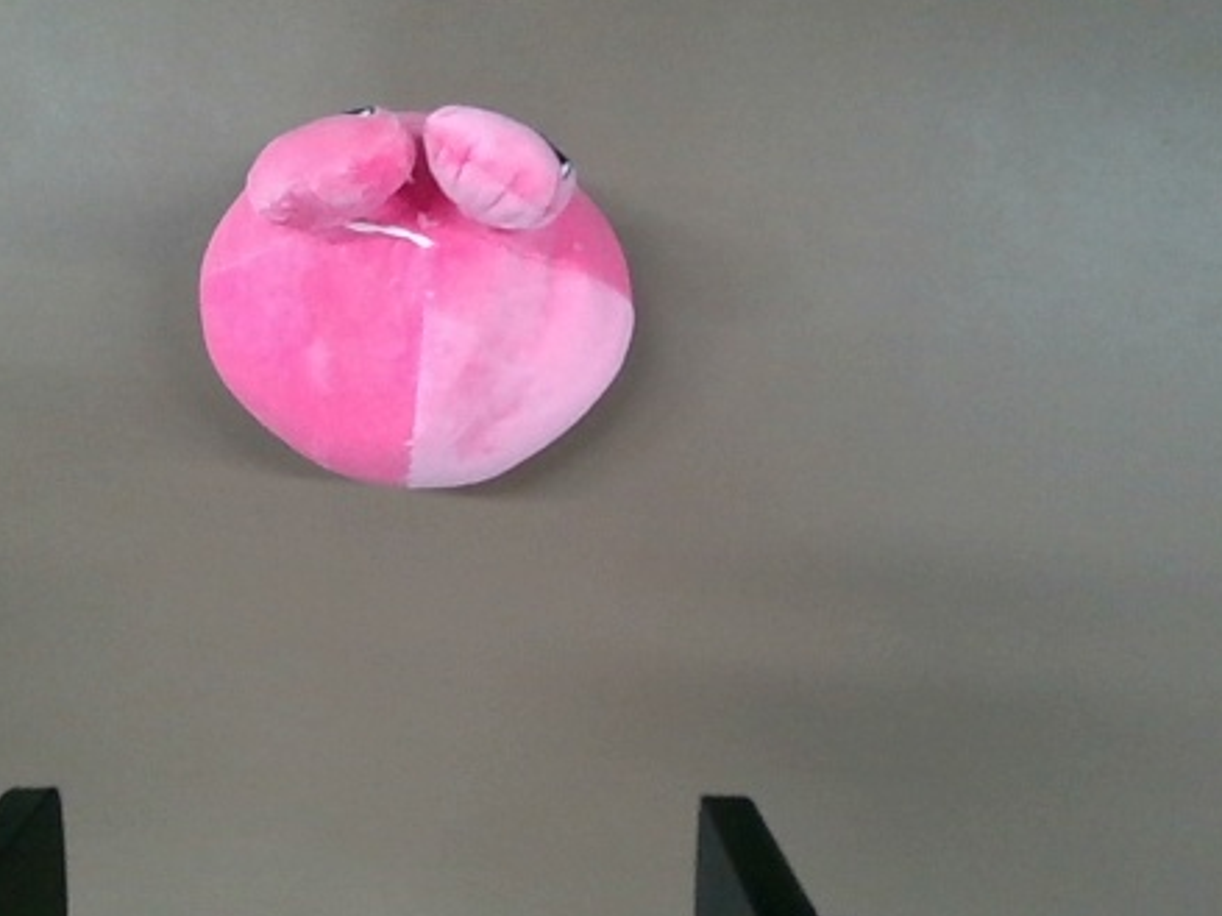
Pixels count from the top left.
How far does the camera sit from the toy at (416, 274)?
~40.8 cm
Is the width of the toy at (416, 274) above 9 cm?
Yes
